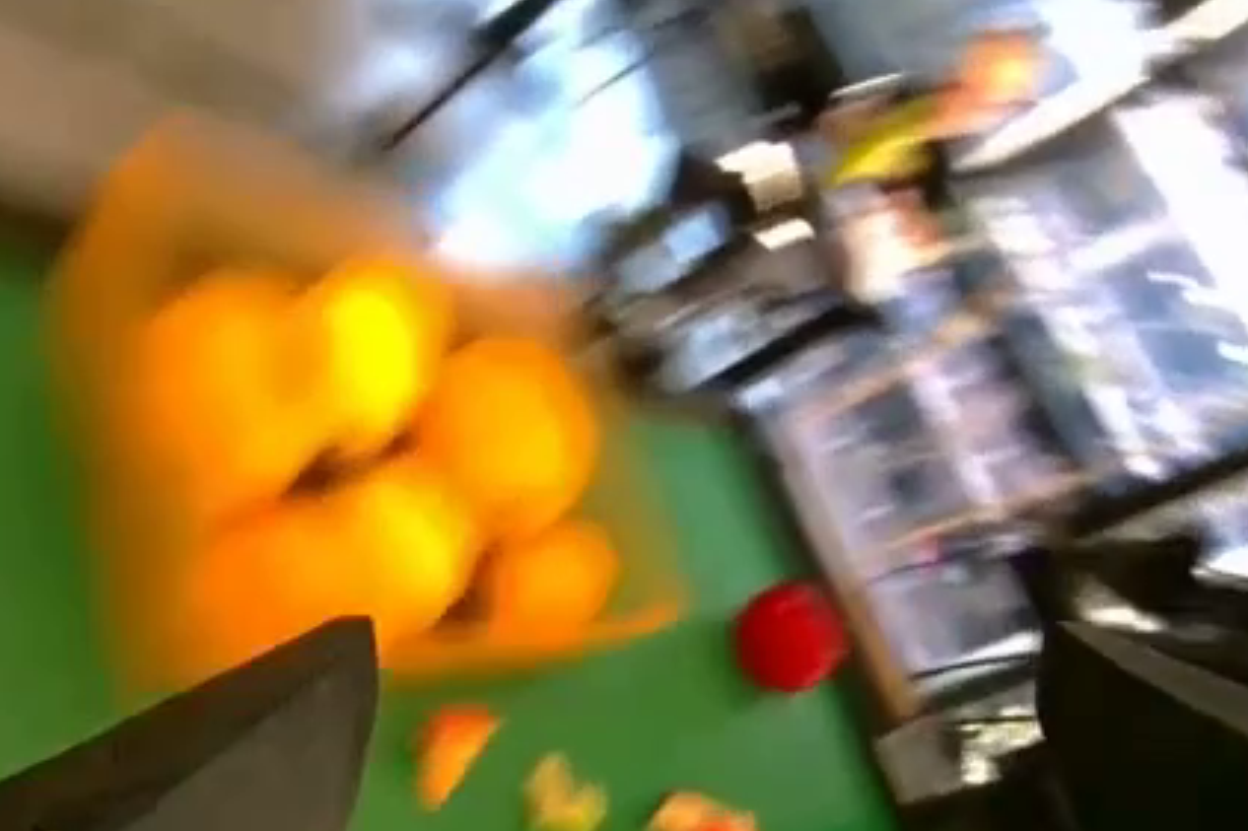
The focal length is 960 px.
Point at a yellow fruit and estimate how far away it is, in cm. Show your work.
Pixel: (507, 418)
Edge pixels: (454, 357), (573, 503)
Span in the image = √((573 − 454)² + (503 − 357)²) = 188 px
Actual span ≈ 8.1 cm
Distance from the camera = focal length × actual span ÷ span in the image = 960 × 8.1 ÷ 188 = 41.4 cm
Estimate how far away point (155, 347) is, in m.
0.291
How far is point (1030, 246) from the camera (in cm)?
296.7
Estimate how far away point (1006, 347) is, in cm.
300.2
